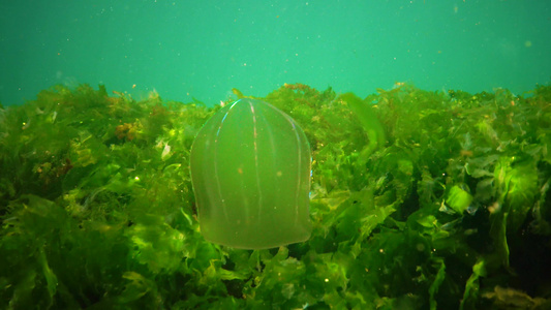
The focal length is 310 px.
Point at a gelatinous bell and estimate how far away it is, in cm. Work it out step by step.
Location: (251, 177)
Edge pixels: (243, 98), (261, 248)
Size in pixels = √((261 - 243)² + (248 - 98)²) = 151 px
Physical size ≈ 10.0 cm
Depth = focal length × physical size / size in pixels = 310 × 10.0 / 151 = 20.5 cm
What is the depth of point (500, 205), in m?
0.20
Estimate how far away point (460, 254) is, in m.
0.20
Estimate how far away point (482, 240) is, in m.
0.20
